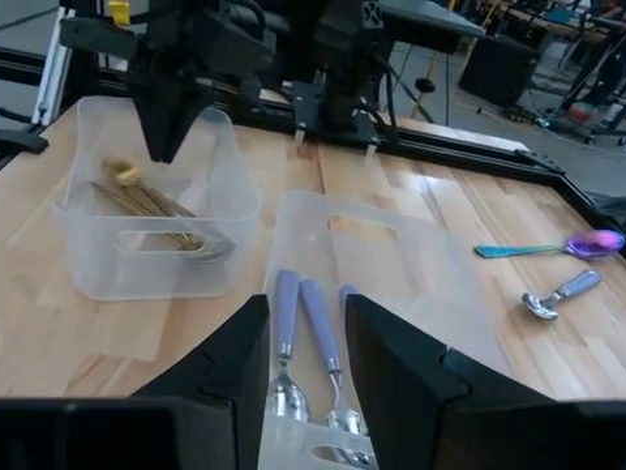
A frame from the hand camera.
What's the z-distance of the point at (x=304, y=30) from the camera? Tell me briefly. Measured from the camera, the point at (x=304, y=30) is 566 mm away.
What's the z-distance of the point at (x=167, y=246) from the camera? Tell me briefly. Measured from the camera, the point at (x=167, y=246) is 307 mm away.
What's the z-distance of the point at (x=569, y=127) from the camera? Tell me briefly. Measured from the camera, the point at (x=569, y=127) is 4065 mm away.
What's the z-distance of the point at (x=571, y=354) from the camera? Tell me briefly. Measured from the camera, the point at (x=571, y=354) is 394 mm away.
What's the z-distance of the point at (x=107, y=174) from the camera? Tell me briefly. Measured from the camera, the point at (x=107, y=174) is 398 mm away.
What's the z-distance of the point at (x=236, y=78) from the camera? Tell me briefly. Measured from the camera, the point at (x=236, y=78) is 396 mm away.
